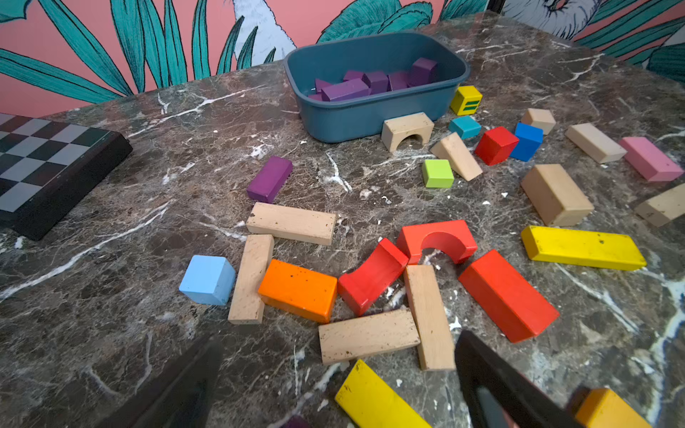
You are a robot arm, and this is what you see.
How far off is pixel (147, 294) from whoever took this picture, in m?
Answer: Approx. 0.219m
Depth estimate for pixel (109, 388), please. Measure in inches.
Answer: Approx. 7.0in
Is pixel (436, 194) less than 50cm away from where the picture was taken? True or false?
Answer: True
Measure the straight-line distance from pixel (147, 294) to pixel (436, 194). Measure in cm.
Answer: Approx. 31.0cm
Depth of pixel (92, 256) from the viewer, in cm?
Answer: Approx. 24.2cm
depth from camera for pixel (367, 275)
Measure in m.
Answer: Approx. 0.215m
